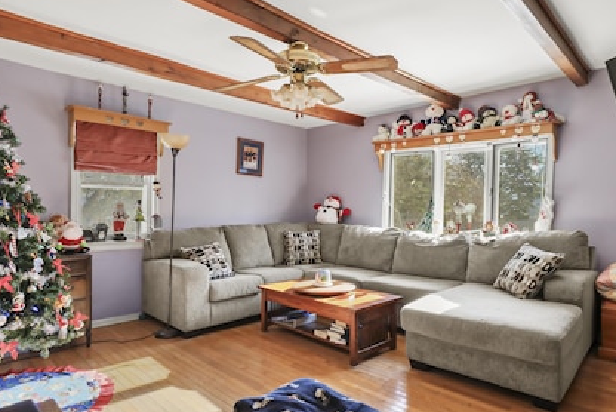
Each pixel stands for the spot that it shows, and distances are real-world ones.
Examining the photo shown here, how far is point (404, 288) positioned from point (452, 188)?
1.43 m

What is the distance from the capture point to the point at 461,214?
4.23m

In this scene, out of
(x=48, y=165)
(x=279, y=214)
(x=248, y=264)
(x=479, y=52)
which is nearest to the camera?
(x=479, y=52)

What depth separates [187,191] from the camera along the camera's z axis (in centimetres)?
450

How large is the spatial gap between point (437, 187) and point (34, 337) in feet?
12.4

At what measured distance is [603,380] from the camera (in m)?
2.52

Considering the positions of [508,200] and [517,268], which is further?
[508,200]

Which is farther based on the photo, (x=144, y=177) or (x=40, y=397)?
(x=144, y=177)

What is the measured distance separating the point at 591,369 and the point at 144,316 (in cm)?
394

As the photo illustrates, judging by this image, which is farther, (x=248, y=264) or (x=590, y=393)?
(x=248, y=264)

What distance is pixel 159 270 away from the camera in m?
3.89

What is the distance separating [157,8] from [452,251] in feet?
10.3

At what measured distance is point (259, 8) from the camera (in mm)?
2386

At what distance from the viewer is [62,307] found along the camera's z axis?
8.09 feet

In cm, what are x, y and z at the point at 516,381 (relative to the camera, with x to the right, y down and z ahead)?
(126, 106, 229)

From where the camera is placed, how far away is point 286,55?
8.10 feet

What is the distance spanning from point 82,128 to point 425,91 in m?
3.17

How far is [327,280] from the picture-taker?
3.50 m

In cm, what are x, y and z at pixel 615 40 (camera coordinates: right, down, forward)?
(211, -113, 265)

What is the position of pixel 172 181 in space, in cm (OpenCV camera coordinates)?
(-142, -25, 437)

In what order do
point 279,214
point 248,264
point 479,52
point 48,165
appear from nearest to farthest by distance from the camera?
point 479,52 → point 48,165 → point 248,264 → point 279,214

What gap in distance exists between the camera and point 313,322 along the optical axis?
12.2 feet

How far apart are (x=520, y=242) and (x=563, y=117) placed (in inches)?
47.0
